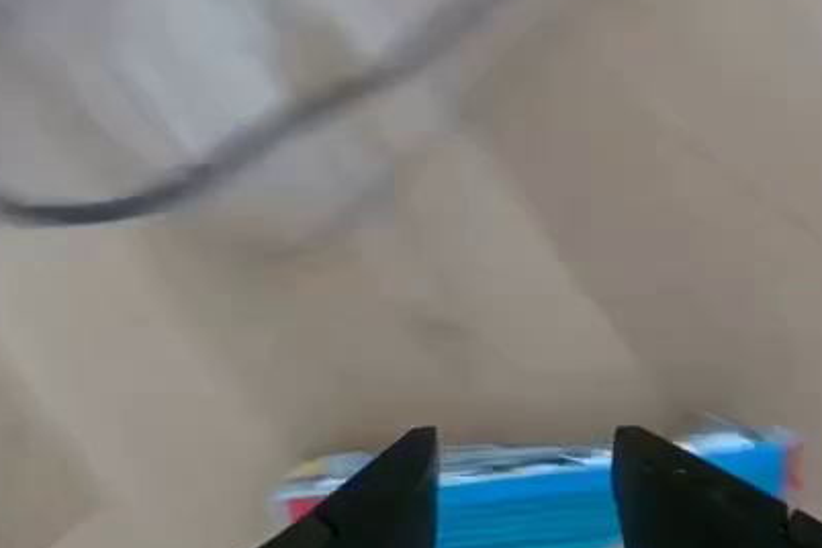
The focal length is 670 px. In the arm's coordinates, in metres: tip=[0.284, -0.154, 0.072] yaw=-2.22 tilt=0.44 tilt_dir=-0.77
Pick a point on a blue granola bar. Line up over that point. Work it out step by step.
Blue granola bar: pixel (544, 504)
Spot straight below the gripper: (488, 428)
Error right in the picture ≈ 0.013 m
Error up in the picture ≈ -0.018 m
Picture right, in the arm's axes = (cos(yaw), sin(yaw)) = (cos(-2.22), sin(-2.22)) = (-0.605, -0.797)
Picture up, in the arm's axes = (-sin(yaw), cos(yaw)) = (0.797, -0.605)
Move = error right × picture right + error up × picture up = 0.013 × (-0.605, -0.797) + (-0.018) × (0.797, -0.605) = (-0.022, 0.001) m
New position = tip + move = (0.284, -0.154) + (-0.022, 0.001) = (0.262, -0.153) m
Length of the move = √((-0.022)² + 0.001²) = 0.022 m
Lined up before the move (within 0.02 m)? 0.022 ≥ 0.02, so no
